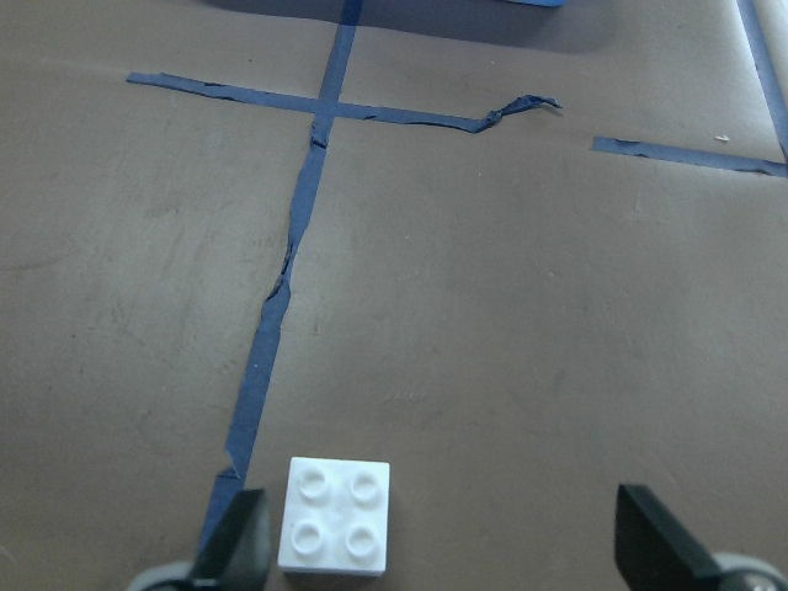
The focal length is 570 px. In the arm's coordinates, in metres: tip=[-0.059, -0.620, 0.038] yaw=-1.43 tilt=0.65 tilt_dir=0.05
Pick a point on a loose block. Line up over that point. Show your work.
Loose block: at (335, 517)
Where the gripper would land: (425, 530)
Offset right in the image ≈ -0.029 m
Offset up in the image ≈ 0.000 m
Image right, in the arm's axes = (cos(yaw), sin(yaw)) = (cos(-1.43), sin(-1.43)) = (0.140, -0.990)
Image up, in the arm's axes = (-sin(yaw), cos(yaw)) = (0.990, 0.140)
Move = offset right × image right + offset up × image up = -0.029 × (0.140, -0.990) + 0.000 × (0.990, 0.140) = (-0.004, 0.029) m
Goal = tip + move = (-0.059, -0.620) + (-0.004, 0.029) = (-0.063, -0.591) m
Distance to move = √((-0.004)² + 0.029²) = 0.029 m
Lined up before moving (within 0.02 m)? 0.029 ≥ 0.02, so no
